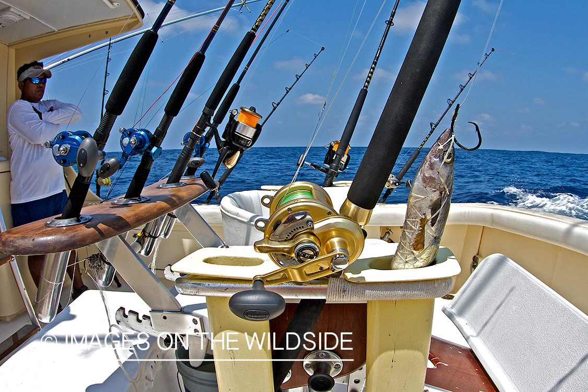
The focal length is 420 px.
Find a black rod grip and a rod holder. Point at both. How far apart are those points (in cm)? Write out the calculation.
Black rod grip: at (131, 73), depth ≈ 122.0 cm
Rod holder: at (51, 286), depth ≈ 112.9 cm
Gap in the image plane ≈ 61.9 cm
Depth gap = 122.0 - 112.9 = 9.1 cm
Distance = sqrt(gap in the image plane^2 + depth gap^2) = sqrt(61.9^2 + 9.1^2) = 62.6 cm
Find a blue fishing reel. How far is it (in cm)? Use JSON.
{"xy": [129, 150], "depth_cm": 126.8}
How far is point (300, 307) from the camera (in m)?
0.930
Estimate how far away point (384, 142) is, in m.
0.903
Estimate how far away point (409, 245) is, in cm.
88.6
